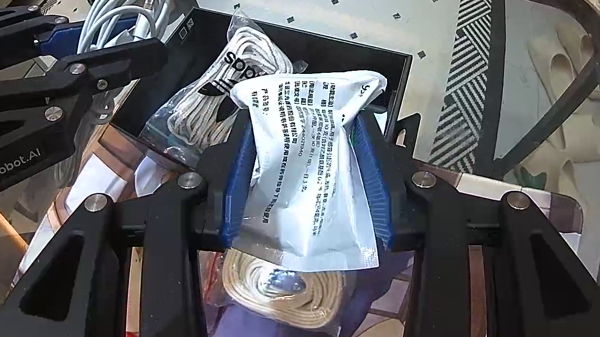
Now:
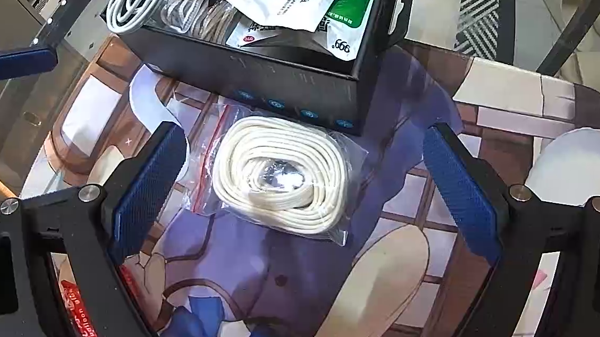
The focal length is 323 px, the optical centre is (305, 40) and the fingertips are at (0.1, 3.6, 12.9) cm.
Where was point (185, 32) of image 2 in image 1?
[193, 144]
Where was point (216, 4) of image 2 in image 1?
[223, 120]
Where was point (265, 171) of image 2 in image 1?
[270, 277]
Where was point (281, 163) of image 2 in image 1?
[284, 272]
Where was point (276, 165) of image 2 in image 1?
[280, 273]
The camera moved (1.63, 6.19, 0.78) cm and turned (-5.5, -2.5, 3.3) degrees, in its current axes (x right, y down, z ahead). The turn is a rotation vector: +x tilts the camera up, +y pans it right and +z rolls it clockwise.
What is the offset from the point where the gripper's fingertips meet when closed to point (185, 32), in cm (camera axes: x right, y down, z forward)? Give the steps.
Same point in image 1: (193, 144)
Lens distortion: too large to triangulate
Estimated depth ≈ 20.4 cm
Right of the camera ≈ -8.0 cm
Down from the camera ≈ -0.6 cm
From the fingertips = (right, down, depth) - fingertips = (-8.0, -0.6, 20.4) - (0.1, 3.6, 12.9) = (-8.1, -4.2, 7.5) cm
Between the fingers? no
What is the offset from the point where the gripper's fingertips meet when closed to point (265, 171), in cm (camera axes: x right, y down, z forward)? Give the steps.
Same point in image 1: (270, 277)
Lens distortion: too large to triangulate
Estimated depth ≈ 17.1 cm
Right of the camera ≈ -2.3 cm
Down from the camera ≈ 7.4 cm
From the fingertips = (right, down, depth) - fingertips = (-2.3, 7.4, 17.1) - (0.1, 3.6, 12.9) = (-2.4, 3.8, 4.2) cm
Between the fingers? no
